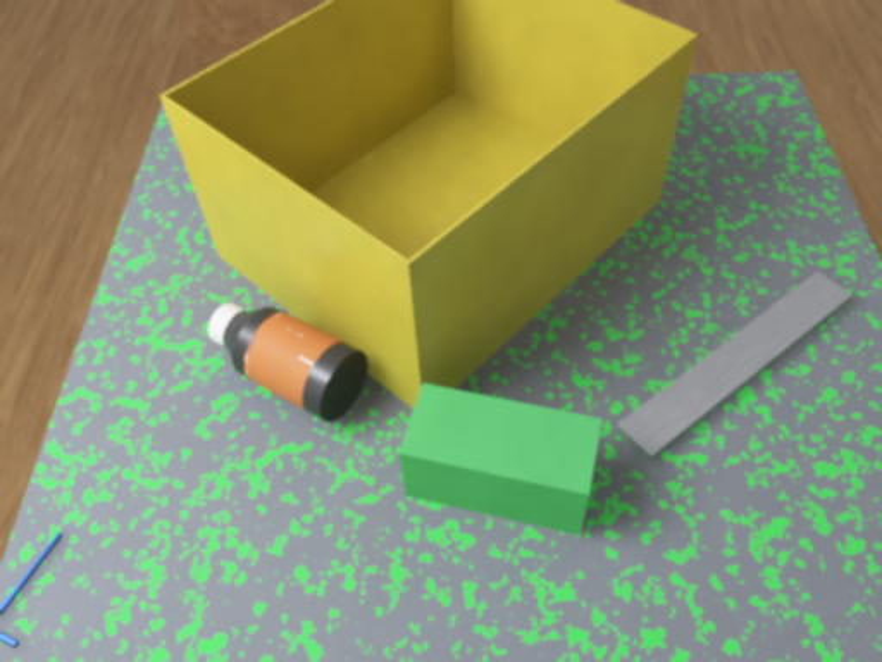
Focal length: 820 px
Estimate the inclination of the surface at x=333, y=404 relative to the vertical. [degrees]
0

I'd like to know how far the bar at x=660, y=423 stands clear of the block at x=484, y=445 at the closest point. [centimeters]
3

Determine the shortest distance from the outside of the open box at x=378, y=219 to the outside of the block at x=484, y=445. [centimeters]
1

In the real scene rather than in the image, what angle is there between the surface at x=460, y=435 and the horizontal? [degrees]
0

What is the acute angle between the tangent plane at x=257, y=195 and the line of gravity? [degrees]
0

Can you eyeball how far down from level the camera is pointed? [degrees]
52

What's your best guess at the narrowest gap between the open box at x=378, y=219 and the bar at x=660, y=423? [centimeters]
11

